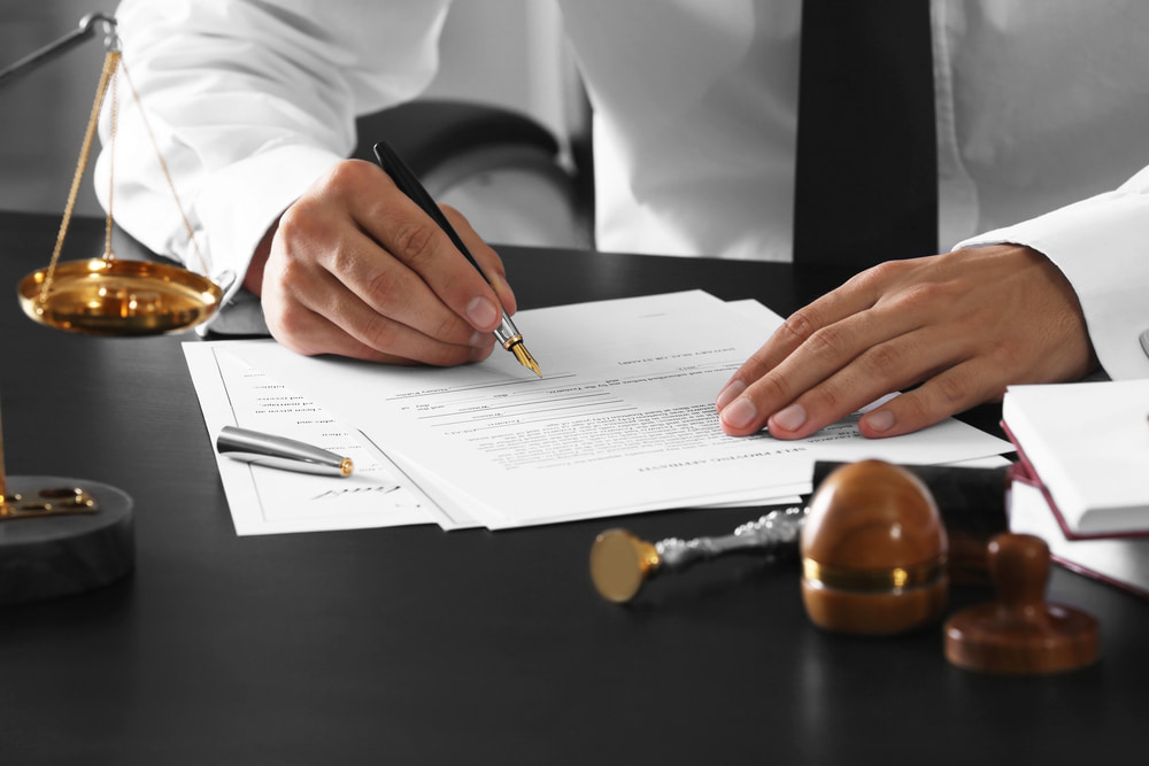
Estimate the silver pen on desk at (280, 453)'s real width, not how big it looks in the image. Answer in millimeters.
13 mm
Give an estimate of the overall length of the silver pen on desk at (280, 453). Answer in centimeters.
5.7 cm
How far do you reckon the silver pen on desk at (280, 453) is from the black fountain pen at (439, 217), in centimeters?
22.6 cm
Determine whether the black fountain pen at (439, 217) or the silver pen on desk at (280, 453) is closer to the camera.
the silver pen on desk
